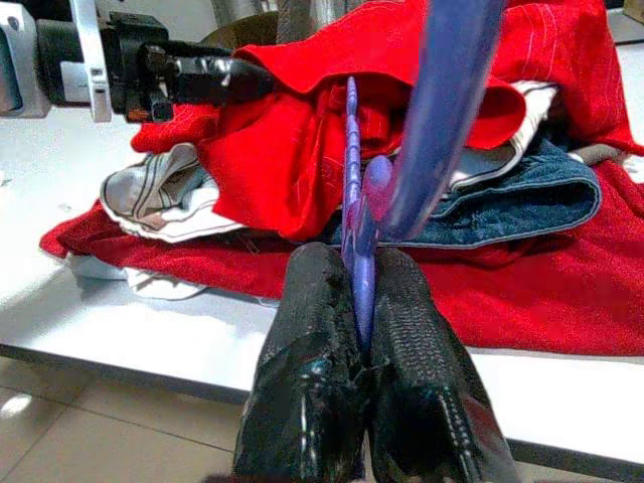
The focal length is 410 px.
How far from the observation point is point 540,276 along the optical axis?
0.221 metres

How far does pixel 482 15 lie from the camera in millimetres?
38

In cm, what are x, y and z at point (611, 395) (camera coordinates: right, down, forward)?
(13.2, 7.2, 18.1)

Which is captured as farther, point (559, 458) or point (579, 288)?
point (579, 288)

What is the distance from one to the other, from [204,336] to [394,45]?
0.218 metres

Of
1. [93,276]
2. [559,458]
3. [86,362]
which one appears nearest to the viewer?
[559,458]

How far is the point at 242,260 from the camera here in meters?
0.267

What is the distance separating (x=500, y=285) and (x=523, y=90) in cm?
11.9

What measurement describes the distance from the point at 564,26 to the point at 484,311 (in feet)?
0.637

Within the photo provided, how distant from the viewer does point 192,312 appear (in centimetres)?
27.4

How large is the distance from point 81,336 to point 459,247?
256mm

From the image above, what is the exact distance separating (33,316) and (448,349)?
0.341 m

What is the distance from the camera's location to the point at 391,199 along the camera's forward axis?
0.175ft

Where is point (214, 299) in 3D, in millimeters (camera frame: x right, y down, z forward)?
(-73, 43, 281)

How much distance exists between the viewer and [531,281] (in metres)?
0.221

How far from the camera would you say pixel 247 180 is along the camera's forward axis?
10.15 inches

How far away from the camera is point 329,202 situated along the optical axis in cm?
23.8

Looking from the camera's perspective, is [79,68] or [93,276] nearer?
[79,68]

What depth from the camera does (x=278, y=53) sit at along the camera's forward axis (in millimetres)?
285

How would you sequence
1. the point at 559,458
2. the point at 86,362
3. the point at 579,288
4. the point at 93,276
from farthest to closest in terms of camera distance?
1. the point at 93,276
2. the point at 86,362
3. the point at 579,288
4. the point at 559,458

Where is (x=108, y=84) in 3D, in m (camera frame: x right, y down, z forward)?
(-0.119, -0.086, 0.226)

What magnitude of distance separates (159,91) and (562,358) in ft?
0.876

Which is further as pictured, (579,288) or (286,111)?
(286,111)
